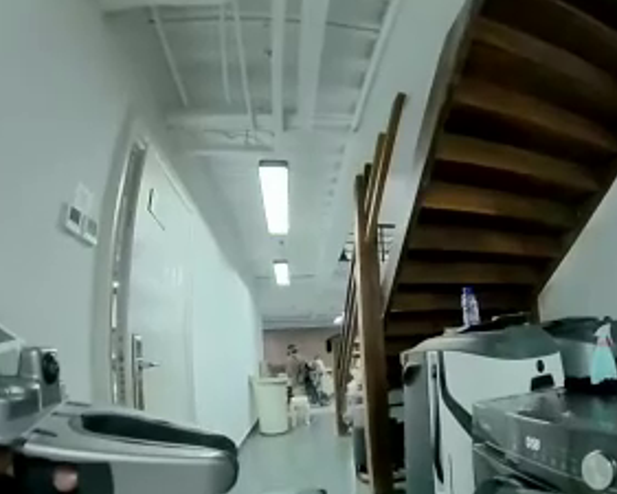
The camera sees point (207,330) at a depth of 261 centimetres.
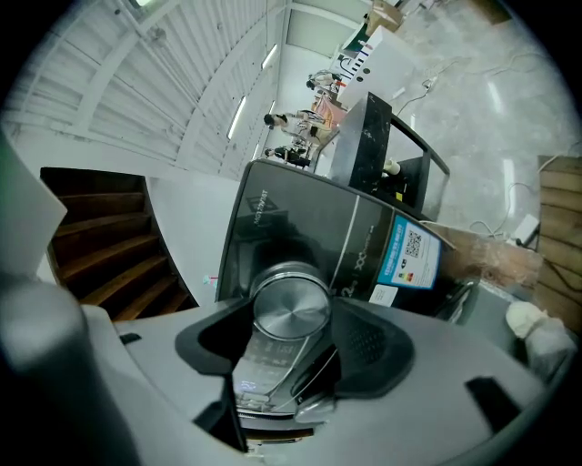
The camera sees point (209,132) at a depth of 235 centimetres.
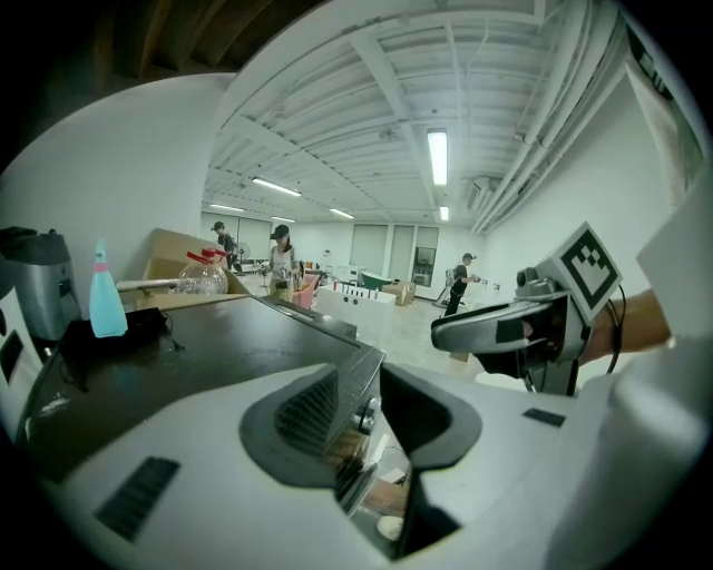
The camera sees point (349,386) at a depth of 22 centimetres.
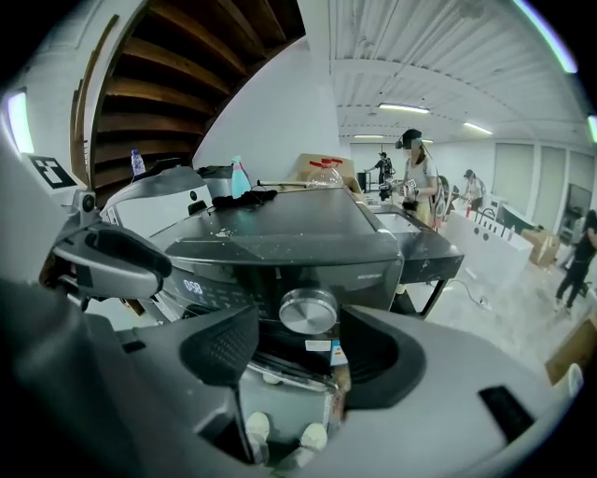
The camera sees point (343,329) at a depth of 10 centimetres.
